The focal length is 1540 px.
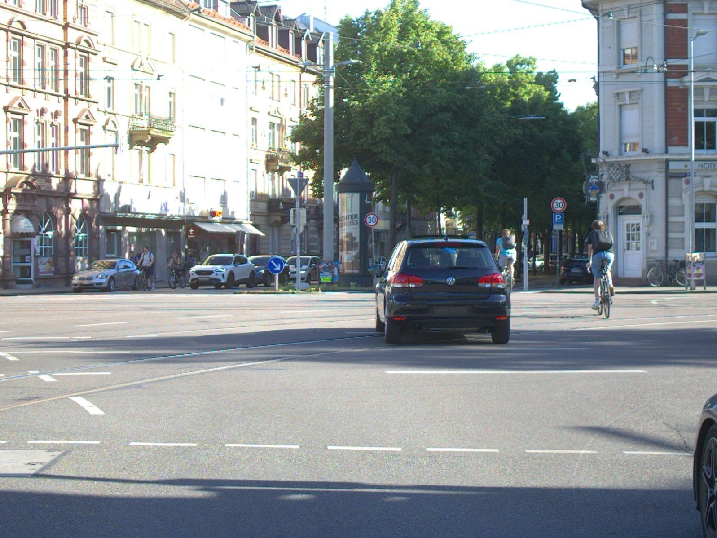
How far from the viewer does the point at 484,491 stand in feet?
30.4

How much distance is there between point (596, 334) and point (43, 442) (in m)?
14.0

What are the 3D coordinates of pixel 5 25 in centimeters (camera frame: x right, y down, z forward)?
(-1527, -1045, 6616)

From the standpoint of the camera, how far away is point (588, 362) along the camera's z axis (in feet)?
61.3

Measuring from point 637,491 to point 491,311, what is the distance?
11100mm

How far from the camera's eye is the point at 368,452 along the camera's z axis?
1078cm

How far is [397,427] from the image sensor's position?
12383mm

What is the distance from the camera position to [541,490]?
9.34m

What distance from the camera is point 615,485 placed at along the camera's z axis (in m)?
9.62

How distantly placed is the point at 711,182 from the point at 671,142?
2093 millimetres

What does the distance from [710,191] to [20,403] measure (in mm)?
47345

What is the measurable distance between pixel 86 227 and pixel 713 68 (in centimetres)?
3107

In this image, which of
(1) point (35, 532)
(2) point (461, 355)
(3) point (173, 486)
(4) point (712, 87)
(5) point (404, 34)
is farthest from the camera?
(5) point (404, 34)

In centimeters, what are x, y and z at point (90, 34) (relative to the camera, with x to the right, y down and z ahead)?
(-1296, -1126, 7413)

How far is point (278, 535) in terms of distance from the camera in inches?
309

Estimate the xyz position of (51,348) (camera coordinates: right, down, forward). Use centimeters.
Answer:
(-407, 104, 2030)

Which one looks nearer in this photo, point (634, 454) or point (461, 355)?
point (634, 454)

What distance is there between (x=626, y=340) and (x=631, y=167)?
37.8 meters

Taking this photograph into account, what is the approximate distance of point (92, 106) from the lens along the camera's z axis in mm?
74257

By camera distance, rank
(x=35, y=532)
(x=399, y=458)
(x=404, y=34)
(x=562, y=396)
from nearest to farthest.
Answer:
(x=35, y=532), (x=399, y=458), (x=562, y=396), (x=404, y=34)

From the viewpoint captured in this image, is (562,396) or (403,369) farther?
(403,369)

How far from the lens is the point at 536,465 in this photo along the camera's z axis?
10369 mm

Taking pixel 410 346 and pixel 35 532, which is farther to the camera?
pixel 410 346
